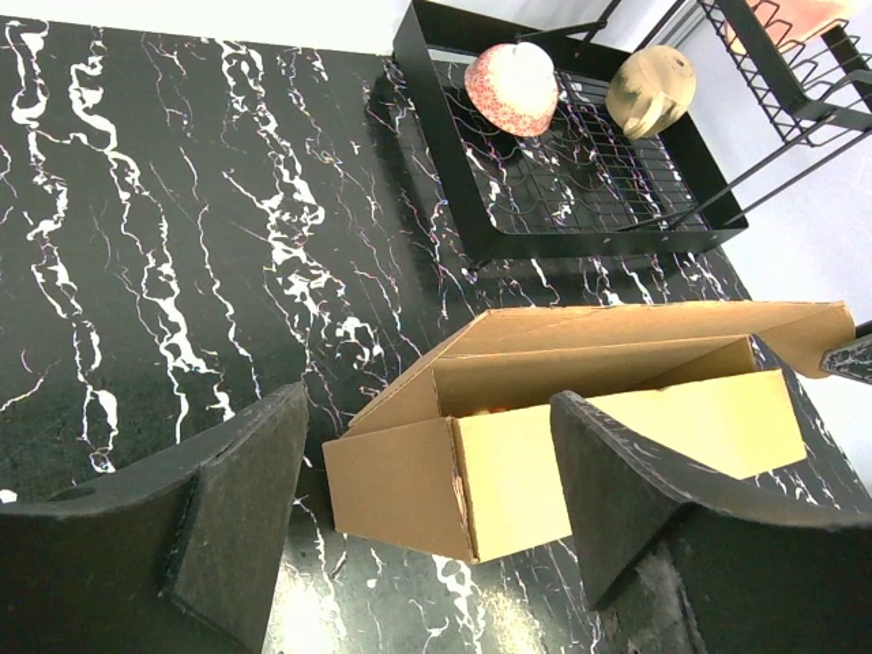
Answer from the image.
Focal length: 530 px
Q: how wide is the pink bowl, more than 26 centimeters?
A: No.
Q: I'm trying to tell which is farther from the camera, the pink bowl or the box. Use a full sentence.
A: In terms of distance to the camera, between the pink bowl and the box the larger belongs to the pink bowl.
